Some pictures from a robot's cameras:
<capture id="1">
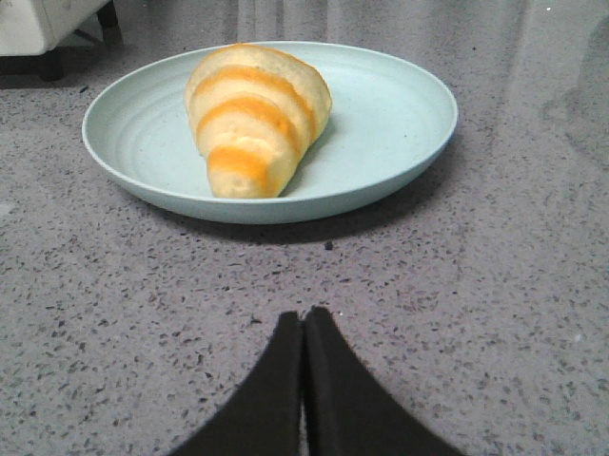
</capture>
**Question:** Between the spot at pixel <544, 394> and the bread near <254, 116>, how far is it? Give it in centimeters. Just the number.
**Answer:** 16.3

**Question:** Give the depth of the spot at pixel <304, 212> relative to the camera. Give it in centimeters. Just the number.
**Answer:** 19.2

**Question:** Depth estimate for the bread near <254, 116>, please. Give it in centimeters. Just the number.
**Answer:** 22.4

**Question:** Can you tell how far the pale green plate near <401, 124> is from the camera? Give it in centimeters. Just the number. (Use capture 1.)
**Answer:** 28.3

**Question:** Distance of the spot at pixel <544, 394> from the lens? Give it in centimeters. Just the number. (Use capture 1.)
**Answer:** 14.7

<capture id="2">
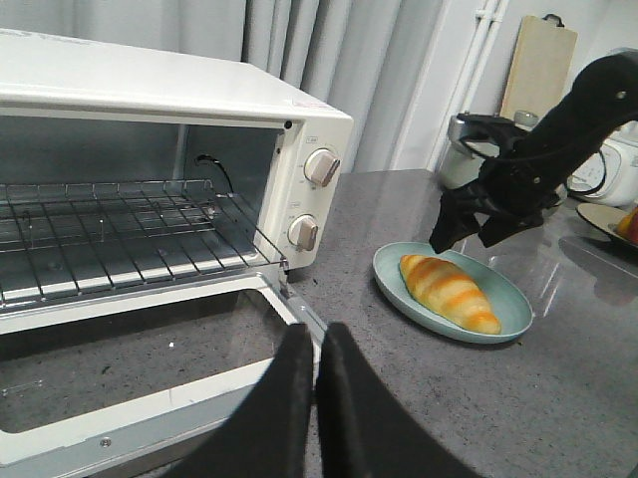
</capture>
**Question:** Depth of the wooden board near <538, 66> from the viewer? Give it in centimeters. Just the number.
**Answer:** 116.0

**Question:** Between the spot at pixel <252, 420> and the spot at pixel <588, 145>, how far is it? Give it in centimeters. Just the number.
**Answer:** 44.9

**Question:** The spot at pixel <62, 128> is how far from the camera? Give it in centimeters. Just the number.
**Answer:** 52.6

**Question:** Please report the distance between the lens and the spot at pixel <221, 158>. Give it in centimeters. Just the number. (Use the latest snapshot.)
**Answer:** 55.9

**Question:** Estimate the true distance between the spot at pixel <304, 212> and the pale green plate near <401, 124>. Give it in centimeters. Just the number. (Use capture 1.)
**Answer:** 12.1

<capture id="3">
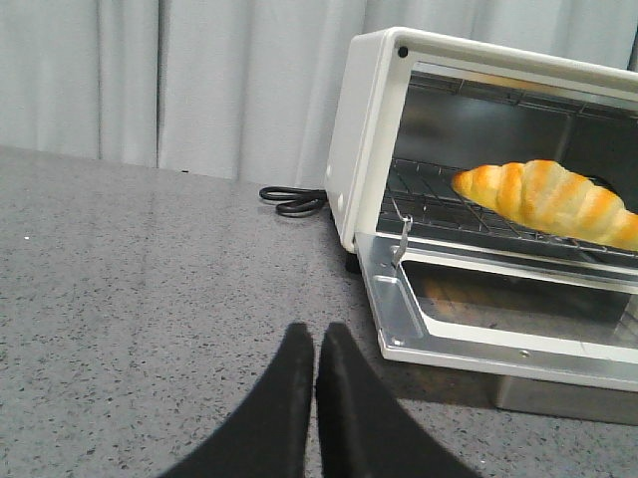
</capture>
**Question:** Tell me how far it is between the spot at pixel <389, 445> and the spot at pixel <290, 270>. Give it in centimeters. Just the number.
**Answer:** 35.5

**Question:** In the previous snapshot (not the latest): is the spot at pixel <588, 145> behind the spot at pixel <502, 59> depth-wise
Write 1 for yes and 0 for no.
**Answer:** 0

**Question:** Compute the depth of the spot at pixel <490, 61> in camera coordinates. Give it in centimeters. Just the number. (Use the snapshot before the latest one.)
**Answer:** 107.1

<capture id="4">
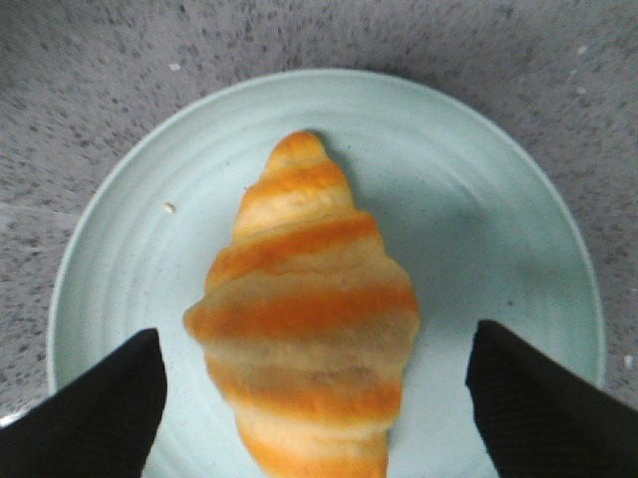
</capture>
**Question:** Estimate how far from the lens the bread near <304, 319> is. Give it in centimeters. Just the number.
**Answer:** 15.9

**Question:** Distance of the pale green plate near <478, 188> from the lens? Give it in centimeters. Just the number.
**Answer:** 20.7

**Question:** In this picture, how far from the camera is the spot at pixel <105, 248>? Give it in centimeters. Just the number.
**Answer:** 19.4

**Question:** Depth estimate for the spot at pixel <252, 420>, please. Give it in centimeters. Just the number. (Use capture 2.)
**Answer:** 7.3

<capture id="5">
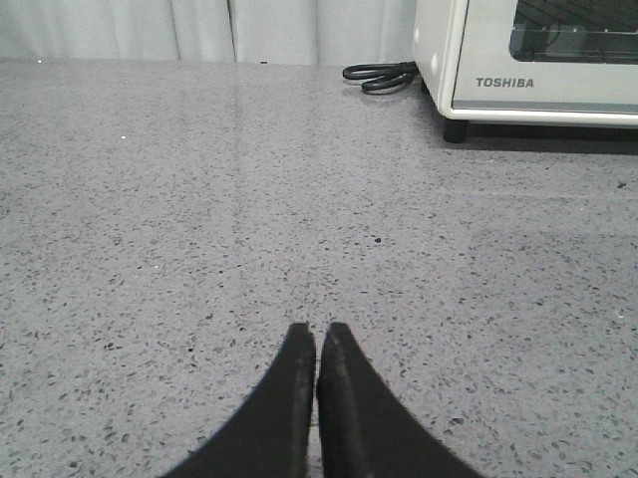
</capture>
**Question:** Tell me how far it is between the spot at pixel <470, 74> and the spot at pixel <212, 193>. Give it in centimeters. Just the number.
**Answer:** 20.3

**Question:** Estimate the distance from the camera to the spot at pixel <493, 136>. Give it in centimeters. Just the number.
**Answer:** 40.6

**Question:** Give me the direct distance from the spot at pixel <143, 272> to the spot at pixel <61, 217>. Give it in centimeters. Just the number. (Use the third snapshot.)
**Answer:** 13.2

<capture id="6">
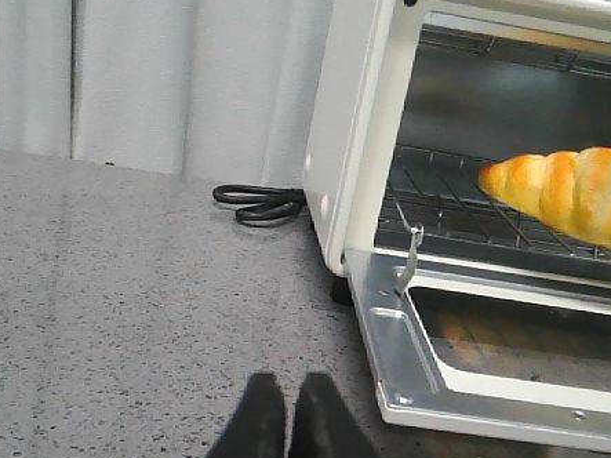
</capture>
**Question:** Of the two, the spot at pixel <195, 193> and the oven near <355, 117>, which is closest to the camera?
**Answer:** oven near <355, 117>

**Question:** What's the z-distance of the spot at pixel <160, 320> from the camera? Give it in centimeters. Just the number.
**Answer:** 37.4

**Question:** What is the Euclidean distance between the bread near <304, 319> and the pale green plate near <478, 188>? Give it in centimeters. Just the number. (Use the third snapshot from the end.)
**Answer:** 9.8

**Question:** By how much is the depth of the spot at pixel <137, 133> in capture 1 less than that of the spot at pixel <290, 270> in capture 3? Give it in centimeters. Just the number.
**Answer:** 14.5

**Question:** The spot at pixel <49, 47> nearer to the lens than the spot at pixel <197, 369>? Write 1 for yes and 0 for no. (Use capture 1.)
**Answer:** 0

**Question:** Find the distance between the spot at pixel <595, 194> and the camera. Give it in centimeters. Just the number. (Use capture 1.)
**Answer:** 23.2

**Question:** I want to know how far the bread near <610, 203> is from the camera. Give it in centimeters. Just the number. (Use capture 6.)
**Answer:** 37.9

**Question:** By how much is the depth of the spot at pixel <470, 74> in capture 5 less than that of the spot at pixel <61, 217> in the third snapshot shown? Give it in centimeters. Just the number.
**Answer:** 9.0

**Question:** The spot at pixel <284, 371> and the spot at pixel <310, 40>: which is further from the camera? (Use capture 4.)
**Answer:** spot at pixel <310, 40>

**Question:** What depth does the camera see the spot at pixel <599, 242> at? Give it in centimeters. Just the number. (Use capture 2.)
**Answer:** 95.5

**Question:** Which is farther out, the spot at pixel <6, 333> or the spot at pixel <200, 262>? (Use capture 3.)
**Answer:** spot at pixel <200, 262>

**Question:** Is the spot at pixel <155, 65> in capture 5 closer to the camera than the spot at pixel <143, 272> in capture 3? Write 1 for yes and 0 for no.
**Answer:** 0

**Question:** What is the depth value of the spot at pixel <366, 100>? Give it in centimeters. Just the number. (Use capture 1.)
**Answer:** 31.0

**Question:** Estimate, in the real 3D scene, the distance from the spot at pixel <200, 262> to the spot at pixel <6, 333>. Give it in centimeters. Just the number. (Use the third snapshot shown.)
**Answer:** 15.2

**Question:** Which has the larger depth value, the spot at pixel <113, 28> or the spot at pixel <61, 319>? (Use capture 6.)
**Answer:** spot at pixel <113, 28>

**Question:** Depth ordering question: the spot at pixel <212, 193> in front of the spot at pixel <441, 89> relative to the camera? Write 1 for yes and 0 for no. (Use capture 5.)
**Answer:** 1

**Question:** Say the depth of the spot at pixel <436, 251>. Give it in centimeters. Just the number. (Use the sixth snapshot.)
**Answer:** 43.2

